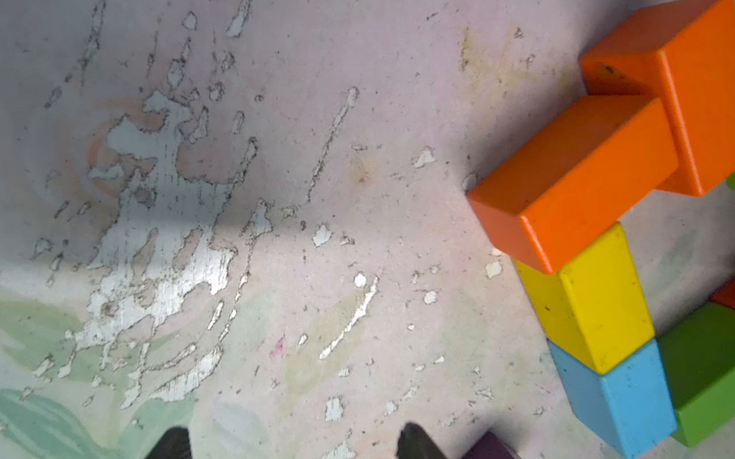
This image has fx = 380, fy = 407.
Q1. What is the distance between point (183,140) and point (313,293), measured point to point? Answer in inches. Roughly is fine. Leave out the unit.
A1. 3

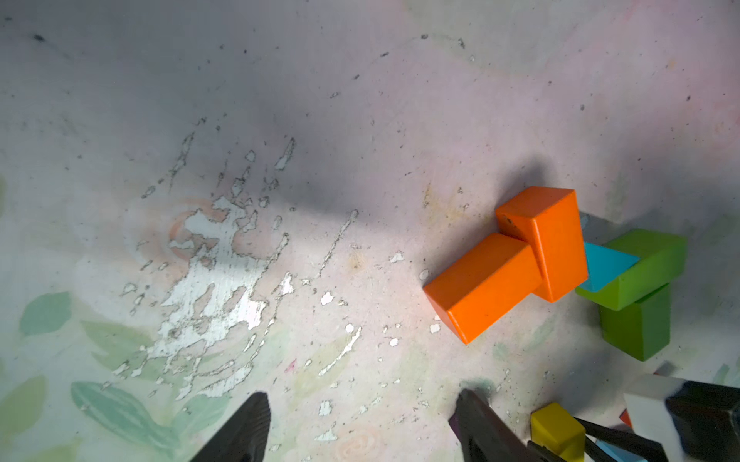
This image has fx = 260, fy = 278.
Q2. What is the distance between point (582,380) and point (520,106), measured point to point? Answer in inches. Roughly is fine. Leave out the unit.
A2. 10

